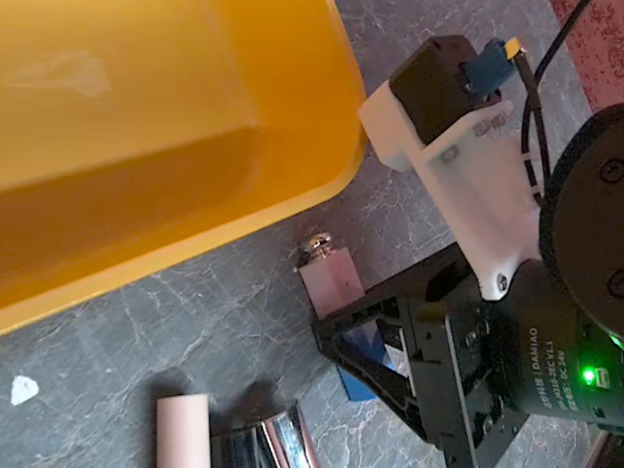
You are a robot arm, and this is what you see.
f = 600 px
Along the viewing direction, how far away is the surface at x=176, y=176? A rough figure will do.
about 27 cm
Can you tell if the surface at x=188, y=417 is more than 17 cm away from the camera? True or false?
true
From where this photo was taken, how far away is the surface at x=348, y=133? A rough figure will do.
about 26 cm
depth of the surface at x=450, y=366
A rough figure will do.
about 20 cm
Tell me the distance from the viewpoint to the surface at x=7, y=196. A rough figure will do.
about 23 cm
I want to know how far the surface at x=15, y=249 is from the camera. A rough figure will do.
about 22 cm
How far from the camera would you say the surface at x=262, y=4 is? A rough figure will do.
about 29 cm
